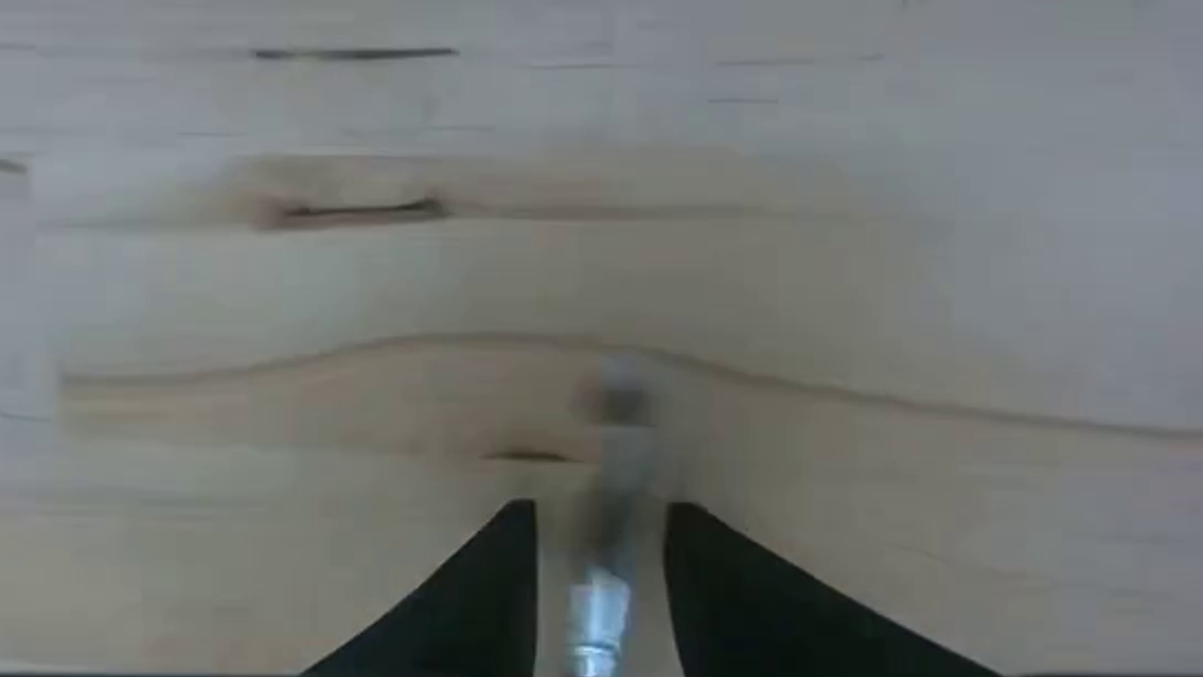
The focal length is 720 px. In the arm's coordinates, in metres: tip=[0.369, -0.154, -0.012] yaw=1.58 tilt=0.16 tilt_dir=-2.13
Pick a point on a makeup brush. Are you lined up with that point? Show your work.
Makeup brush: pixel (595, 609)
Where the gripper would land: (602, 523)
Error right in the picture ~ 0.000 m
Error up in the picture ~ -0.014 m
Picture right, in the arm's axes = (cos(yaw), sin(yaw)) = (cos(1.58), sin(1.58)) = (-0.009, 1.000)
Picture up, in the arm's axes = (-sin(yaw), cos(yaw)) = (-1.000, -0.009)
Move = error right * picture right + error up * picture up = 0.000 * (-0.009, 1.000) + (-0.014) * (-1.000, -0.009) = (0.014, 0.000) m
Goal = tip + move = (0.369, -0.154) + (0.014, 0.000) = (0.383, -0.154) m
Distance to move = sqrt(0.014**2 + 0.000**2) = 0.014 m
Lined up (within 0.02 m)? 0.014 < 0.02, so yes
